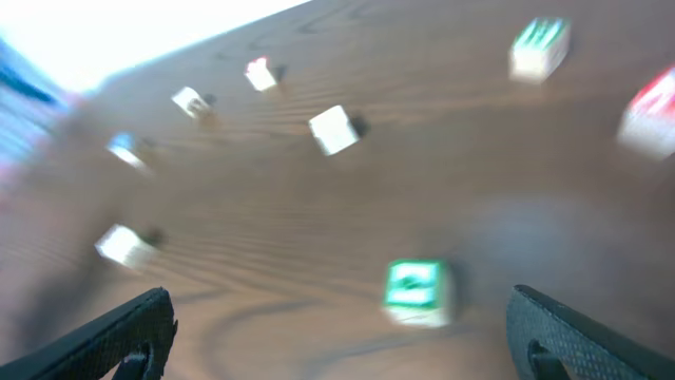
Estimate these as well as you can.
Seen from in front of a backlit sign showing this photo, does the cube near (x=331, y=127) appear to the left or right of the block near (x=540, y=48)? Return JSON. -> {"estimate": "left"}
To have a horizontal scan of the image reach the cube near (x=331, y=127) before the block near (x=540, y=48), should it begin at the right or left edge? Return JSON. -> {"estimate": "left"}
